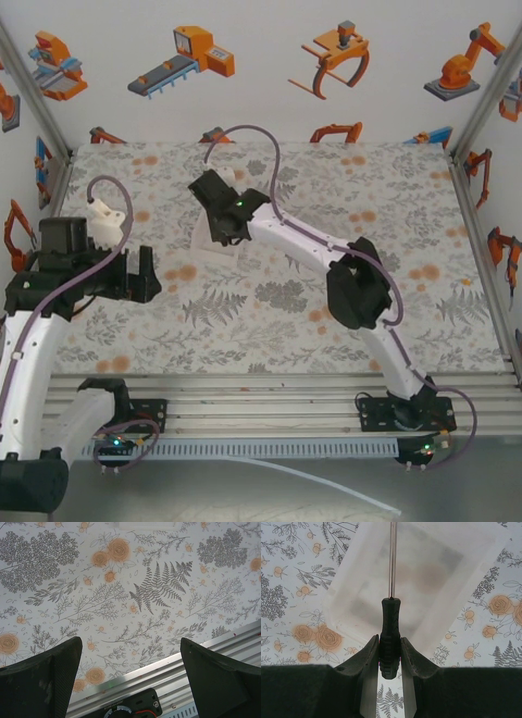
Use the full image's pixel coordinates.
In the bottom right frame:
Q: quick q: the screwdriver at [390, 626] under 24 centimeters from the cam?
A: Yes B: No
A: A
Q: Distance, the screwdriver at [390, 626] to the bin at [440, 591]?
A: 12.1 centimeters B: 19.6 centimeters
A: A
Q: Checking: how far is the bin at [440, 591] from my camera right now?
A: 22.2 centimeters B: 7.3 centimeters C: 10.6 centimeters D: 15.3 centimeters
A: A
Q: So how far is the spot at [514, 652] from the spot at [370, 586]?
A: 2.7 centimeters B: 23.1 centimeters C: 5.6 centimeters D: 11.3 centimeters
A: B
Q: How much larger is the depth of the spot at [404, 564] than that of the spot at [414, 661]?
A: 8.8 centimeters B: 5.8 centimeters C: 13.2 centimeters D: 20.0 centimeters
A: C
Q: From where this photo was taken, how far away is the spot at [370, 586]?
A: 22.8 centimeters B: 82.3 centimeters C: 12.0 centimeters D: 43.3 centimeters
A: A
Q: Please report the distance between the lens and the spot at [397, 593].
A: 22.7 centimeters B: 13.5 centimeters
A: A
